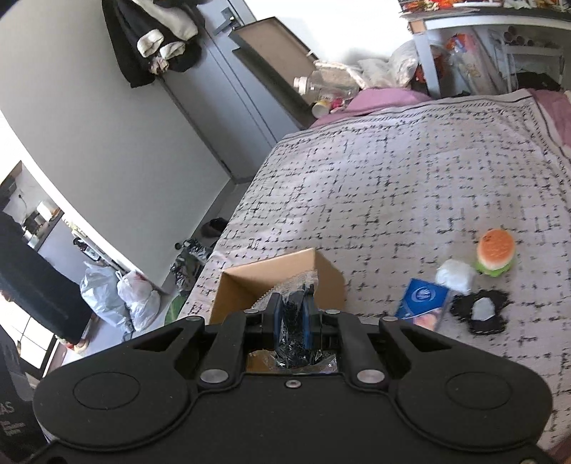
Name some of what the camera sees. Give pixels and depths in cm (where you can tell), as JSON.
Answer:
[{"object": "blue packet", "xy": [423, 298], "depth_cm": 27.2}, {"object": "burger plush", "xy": [496, 252], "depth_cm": 24.2}, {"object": "clear plastic bag", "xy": [293, 332]}]

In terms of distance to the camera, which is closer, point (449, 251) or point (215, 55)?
point (449, 251)

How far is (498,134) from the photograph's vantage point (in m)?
0.379

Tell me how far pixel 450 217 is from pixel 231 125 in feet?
4.765

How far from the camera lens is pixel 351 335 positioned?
0.079 meters

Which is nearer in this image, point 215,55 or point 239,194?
point 215,55

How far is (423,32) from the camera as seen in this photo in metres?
0.456

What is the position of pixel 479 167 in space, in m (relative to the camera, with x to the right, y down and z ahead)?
(0.314, -0.116, 0.360)

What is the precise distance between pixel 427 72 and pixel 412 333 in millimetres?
838

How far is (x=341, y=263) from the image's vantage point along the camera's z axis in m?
0.400

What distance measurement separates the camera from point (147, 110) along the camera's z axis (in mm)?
1275

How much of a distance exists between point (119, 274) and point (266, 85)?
1.217 m

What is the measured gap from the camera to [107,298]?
124.1 centimetres

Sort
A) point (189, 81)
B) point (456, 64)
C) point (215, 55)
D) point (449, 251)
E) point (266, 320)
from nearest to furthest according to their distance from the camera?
1. point (266, 320)
2. point (449, 251)
3. point (456, 64)
4. point (215, 55)
5. point (189, 81)

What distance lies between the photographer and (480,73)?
0.634m

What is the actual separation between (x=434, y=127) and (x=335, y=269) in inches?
16.02

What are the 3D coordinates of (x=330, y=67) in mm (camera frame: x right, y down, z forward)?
(123, -560, 758)

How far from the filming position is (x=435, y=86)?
67.2 cm
